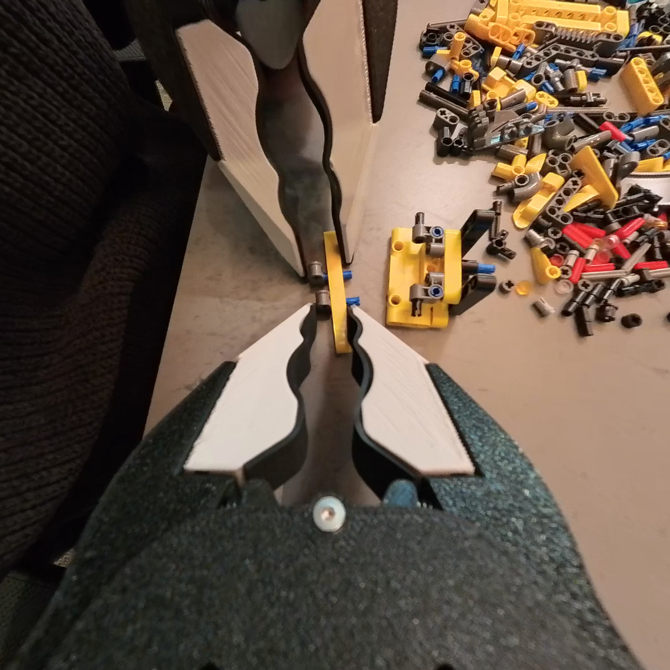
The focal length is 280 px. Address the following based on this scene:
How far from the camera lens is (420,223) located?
14.6 centimetres

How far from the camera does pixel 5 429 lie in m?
0.108

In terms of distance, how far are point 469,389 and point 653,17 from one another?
0.970 ft

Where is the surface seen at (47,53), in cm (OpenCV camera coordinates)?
(-11.2, -11.0, 11.0)

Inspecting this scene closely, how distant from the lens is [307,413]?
0.146 m

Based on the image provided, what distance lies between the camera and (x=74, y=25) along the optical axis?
118 mm

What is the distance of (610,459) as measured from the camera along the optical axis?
5.42 inches

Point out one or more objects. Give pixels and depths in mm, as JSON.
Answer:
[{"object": "table", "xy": [527, 391], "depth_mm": 146}, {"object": "beam", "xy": [335, 290], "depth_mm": 154}]

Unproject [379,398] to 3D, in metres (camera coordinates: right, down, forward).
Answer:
(0.013, 0.018, 0.082)

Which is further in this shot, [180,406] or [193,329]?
[193,329]

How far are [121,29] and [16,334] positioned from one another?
0.231 metres

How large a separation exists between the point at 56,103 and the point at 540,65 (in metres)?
0.272

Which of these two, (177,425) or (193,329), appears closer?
(177,425)

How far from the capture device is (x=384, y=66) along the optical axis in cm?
11.2

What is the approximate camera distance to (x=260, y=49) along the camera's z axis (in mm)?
130

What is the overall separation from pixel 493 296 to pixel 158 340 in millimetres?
192

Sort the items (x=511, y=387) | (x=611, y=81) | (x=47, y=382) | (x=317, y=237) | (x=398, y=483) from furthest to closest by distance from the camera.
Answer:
(x=611, y=81) → (x=317, y=237) → (x=511, y=387) → (x=47, y=382) → (x=398, y=483)

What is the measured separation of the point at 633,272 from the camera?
0.159 m
